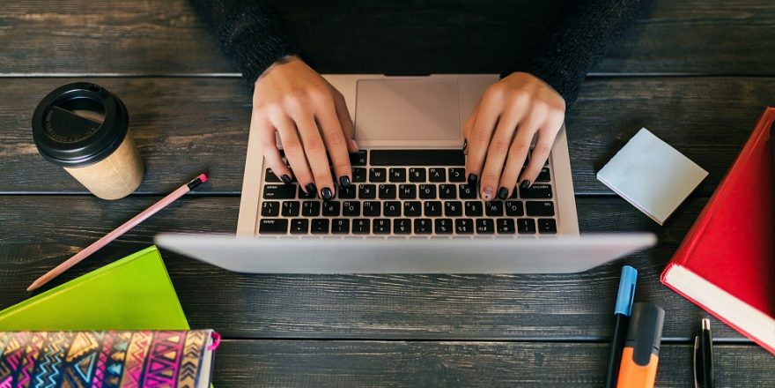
Could you tell me how far apart the keyboard key at (417,157) and the pencil at (117,232) really are?
1) 274mm 2) 99mm 3) 59mm 4) 164mm
1
What's the distance to the keyboard key at (417,157) from the camera position?
1) 952mm 2) 616mm
2
How far into the scene is the disposable coffee cup, counting from the camera?
1) 999mm 2) 553mm 3) 1802mm
2
How much further from the lens than the pencil at (117,232) is the point at (129,29)?
1) 58mm 2) 30mm 3) 16mm 4) 109mm
4
